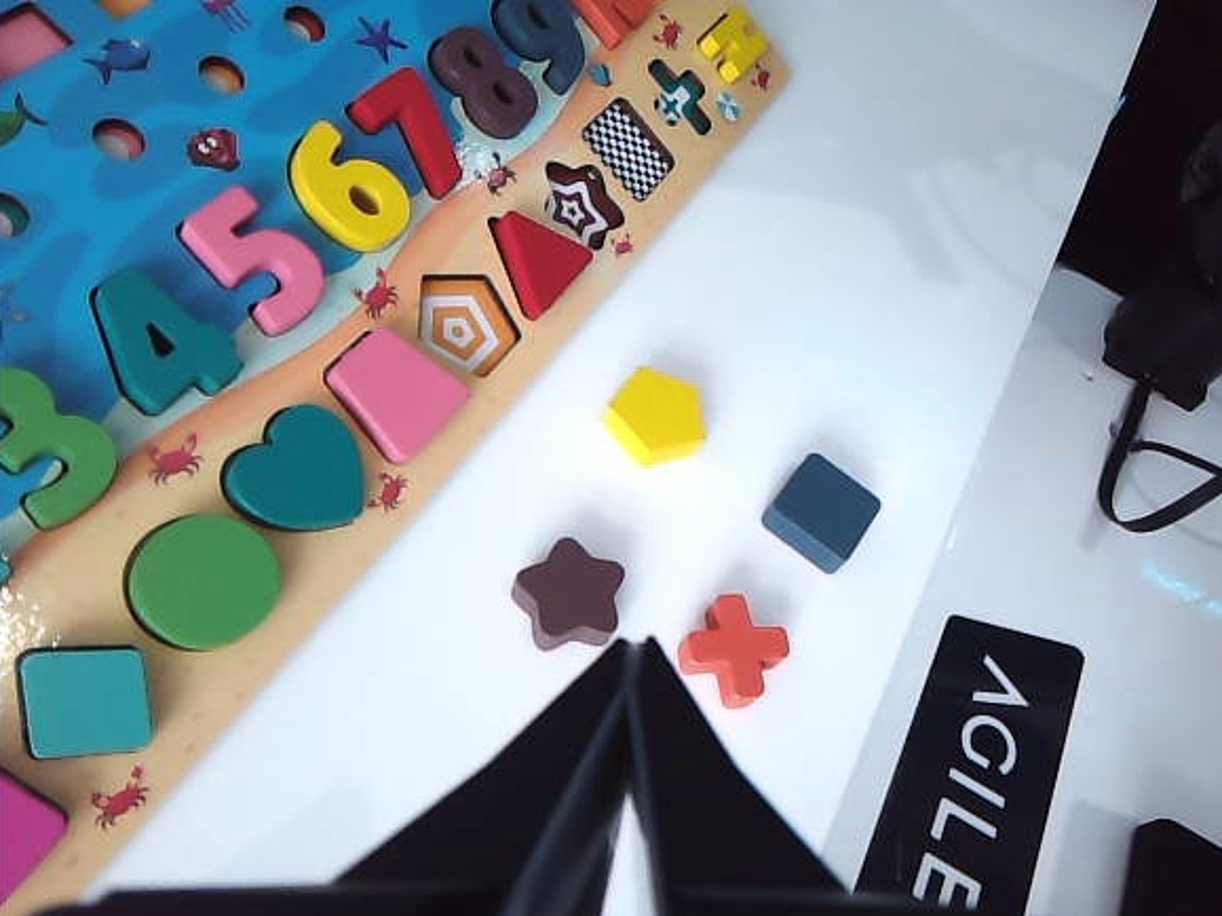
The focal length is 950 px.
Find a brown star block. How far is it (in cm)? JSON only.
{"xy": [568, 589], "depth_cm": 30.1}
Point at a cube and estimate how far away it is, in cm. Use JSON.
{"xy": [822, 511], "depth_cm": 34.3}
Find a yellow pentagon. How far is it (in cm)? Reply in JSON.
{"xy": [653, 416], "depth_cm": 34.1}
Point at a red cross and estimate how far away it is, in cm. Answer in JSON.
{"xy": [737, 649], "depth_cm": 31.1}
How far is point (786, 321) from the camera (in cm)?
39.8
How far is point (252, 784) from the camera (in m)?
0.257
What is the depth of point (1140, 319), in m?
0.515
